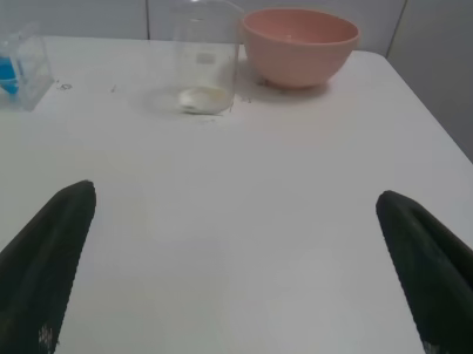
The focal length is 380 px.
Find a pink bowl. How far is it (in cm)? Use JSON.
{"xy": [317, 31], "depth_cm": 53.2}
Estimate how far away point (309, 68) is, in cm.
45.0
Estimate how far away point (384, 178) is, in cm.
36.6
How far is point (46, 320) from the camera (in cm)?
8.4
